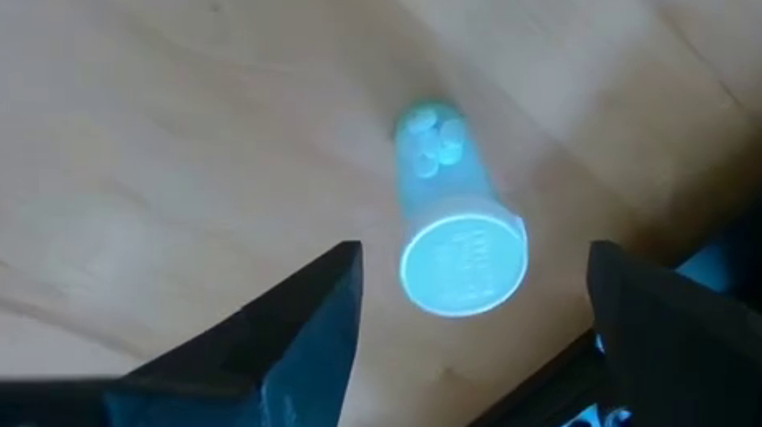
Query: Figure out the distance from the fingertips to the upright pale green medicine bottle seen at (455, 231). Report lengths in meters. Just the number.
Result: 0.009
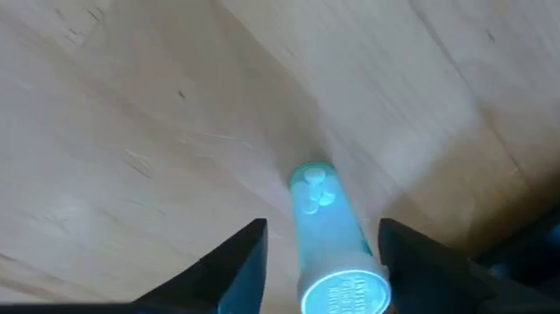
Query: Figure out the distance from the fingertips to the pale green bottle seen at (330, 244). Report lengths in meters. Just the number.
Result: 0.008
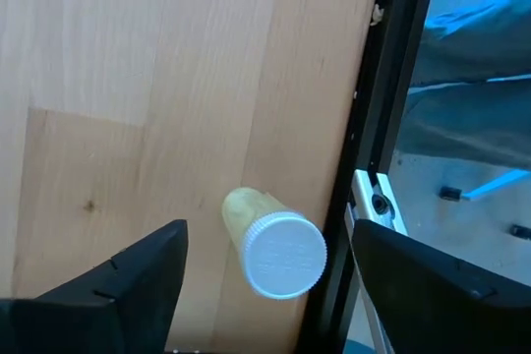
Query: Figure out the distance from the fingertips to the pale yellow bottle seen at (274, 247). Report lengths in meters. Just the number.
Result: 0.014
